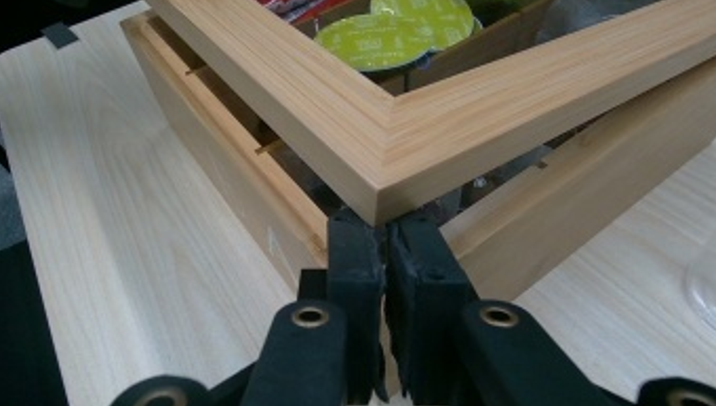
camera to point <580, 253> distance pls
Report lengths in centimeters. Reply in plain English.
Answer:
Seen from the camera, point <580, 253> lies at a depth of 21.7 cm.
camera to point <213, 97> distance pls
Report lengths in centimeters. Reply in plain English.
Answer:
The estimated depth of point <213, 97> from the camera is 19.3 cm.
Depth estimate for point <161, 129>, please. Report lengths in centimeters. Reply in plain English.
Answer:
Point <161, 129> appears at a camera distance of 30.2 cm.
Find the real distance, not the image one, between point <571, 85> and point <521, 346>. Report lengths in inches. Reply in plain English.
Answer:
A string stretched from point <571, 85> to point <521, 346> would measure 3.1 in.
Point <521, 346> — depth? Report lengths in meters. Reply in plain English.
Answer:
From the lens, point <521, 346> is about 0.062 m away.
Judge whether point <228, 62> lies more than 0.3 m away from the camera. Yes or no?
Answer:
no
